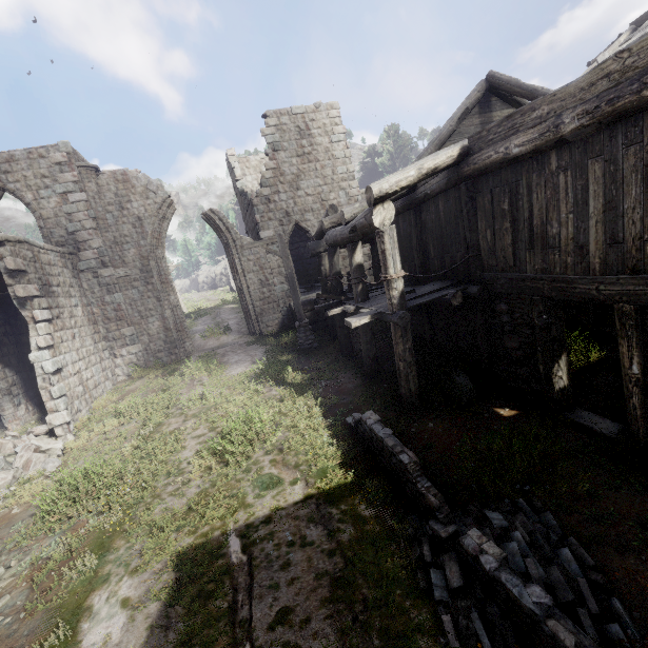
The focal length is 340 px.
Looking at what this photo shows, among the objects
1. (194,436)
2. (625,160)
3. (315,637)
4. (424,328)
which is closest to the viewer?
(315,637)

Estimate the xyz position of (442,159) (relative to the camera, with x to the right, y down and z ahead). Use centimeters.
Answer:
(248, -345, 707)

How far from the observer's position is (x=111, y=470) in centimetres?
768

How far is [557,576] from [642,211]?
4609 millimetres

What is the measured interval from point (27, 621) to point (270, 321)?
14.1 metres

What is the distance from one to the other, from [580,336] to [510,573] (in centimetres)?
673

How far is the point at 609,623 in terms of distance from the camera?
3311 millimetres

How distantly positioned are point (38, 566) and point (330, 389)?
678 cm

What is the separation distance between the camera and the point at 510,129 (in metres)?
6.08

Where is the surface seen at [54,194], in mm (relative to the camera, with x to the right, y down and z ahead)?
(-11734, -5641, 14701)

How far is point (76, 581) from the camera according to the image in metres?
5.29

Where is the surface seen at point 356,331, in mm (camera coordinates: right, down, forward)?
(1460, 327, 15028)

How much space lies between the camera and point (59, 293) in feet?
42.3

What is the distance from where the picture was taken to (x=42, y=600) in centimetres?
506

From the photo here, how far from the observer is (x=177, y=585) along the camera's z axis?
4.66m

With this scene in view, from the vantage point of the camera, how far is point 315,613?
391 cm

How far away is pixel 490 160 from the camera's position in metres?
6.51

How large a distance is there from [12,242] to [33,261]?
0.99 meters

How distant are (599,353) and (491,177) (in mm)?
4692

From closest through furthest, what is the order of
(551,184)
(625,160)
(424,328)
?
1. (625,160)
2. (551,184)
3. (424,328)

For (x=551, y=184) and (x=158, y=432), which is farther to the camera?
(x=158, y=432)

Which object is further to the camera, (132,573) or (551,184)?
(551,184)

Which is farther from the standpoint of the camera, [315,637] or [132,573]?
[132,573]
